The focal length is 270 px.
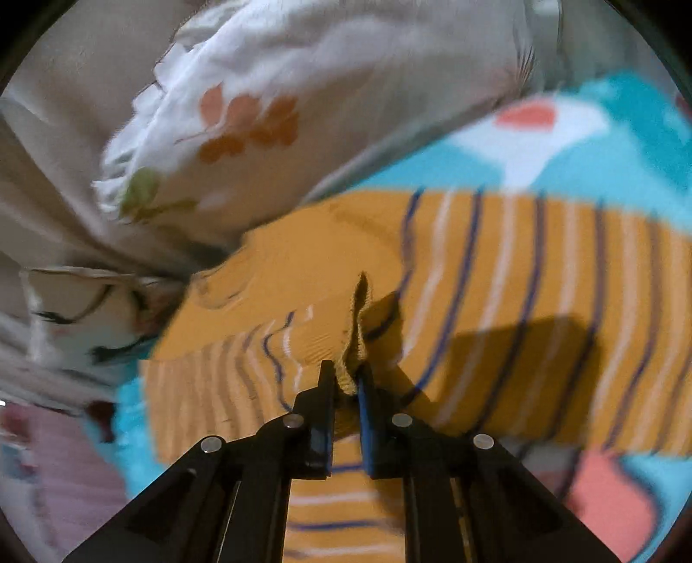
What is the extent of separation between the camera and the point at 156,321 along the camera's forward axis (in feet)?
1.110

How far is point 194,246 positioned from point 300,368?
0.256m

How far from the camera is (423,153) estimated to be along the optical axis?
0.181m

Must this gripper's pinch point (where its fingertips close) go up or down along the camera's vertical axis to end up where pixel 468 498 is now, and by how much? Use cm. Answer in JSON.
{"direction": "down", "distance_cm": 2.3}

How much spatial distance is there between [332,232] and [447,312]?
10.0cm

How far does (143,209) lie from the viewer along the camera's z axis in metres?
0.184

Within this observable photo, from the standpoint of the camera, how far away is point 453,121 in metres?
0.159

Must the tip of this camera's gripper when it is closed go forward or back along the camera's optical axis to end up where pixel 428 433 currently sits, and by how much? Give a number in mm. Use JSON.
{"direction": "back", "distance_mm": 56}

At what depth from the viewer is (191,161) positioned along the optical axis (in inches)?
6.01

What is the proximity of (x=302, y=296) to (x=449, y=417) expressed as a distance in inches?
4.89

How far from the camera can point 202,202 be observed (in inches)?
7.72

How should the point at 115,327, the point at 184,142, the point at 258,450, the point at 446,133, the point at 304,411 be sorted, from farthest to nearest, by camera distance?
the point at 115,327, the point at 446,133, the point at 184,142, the point at 304,411, the point at 258,450

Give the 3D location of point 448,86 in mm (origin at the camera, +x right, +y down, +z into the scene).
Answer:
(74, -146, 130)

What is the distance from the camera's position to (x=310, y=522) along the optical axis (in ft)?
0.404

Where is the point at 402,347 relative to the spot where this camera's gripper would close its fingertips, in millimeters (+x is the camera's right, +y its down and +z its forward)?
(31, -10, 6)

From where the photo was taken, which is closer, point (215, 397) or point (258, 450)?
point (258, 450)

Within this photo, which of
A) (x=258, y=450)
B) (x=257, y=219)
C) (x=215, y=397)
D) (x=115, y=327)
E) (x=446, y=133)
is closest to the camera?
(x=258, y=450)

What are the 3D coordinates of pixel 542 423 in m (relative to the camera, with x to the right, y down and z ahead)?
(0.093, 0.059, 0.087)

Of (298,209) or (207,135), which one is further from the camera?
(298,209)

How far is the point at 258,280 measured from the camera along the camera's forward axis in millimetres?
224

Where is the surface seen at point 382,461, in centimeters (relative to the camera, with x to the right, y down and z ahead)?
(1.2, 4.9, 6.8)

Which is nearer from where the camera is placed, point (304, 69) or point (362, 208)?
point (304, 69)

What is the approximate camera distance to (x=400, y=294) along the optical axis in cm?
14.6

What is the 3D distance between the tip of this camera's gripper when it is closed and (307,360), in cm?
4.1

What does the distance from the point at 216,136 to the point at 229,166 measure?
0.030 metres

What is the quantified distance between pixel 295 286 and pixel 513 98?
243 millimetres
